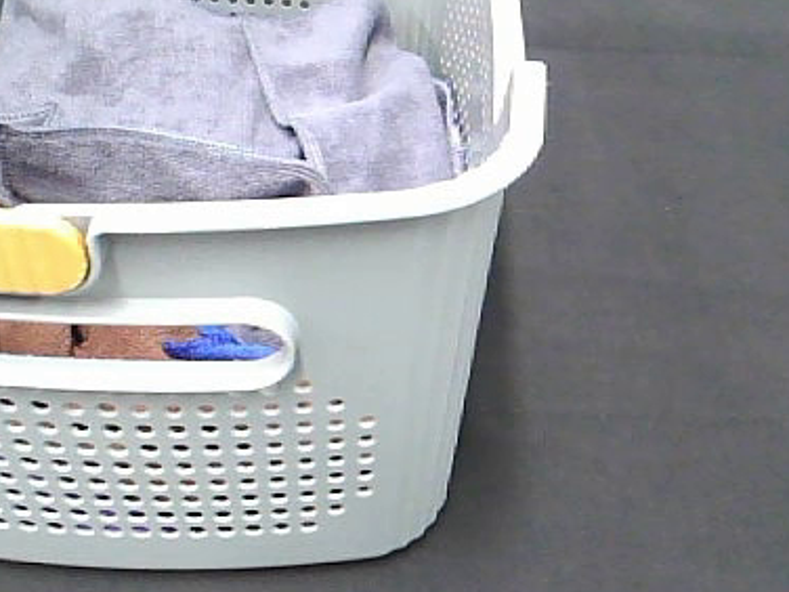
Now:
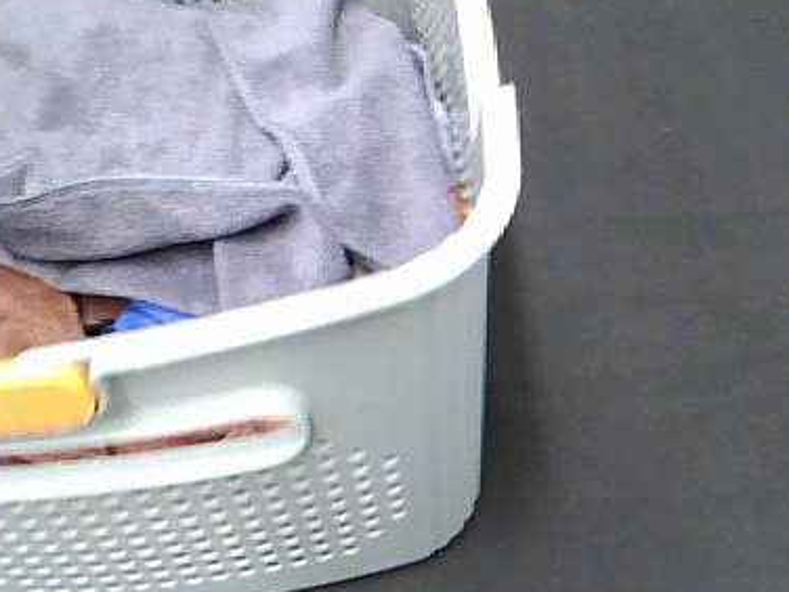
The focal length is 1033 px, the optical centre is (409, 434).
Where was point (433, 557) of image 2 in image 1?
[389, 557]
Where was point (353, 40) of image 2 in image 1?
[380, 67]
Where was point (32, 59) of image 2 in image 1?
[66, 29]
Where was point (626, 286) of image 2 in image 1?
[613, 338]
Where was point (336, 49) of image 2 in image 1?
[363, 71]
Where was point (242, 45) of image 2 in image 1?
[273, 50]
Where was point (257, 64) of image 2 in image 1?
[285, 68]
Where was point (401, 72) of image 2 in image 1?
[424, 97]
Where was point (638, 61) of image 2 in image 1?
[646, 146]
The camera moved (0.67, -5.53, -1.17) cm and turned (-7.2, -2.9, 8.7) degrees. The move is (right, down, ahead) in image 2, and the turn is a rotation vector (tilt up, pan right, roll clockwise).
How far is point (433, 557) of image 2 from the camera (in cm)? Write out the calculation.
In image 1: (389, 557)
Lens distortion: small
Without the rotation = (389, 557) rotated by (7.2, 2.9, -8.7) degrees = (450, 425)
Parallax in y = 425 - 557 = -132 px
Pixels from centre = 425 - 434 = -9 px
Depth = (focal length * move down - pixels from centre * move ahead) / parallax = (1033 * (-5.53) - (-9) * (-1.17)) / (-132) = (-5712.49 - 10.53) / (-132) = -5723.02 / (-132) = 43.4 cm
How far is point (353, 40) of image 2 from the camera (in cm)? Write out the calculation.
In image 1: (380, 67)
Lens distortion: small
Without the rotation = (380, 67) rotated by (7.2, 2.9, -8.7) degrees = (364, -80)
Parallax in y = -80 - 40 = -120 px
Pixels from centre = -80 - 434 = -514 px
Depth = (focal length * move down - pixels from centre * move ahead) / parallax = (1033 * (-5.53) - (-514) * (-1.17)) / (-120) = (-5712.49 - 601.38) / (-120) = -6313.87 / (-120) = 52.6 cm
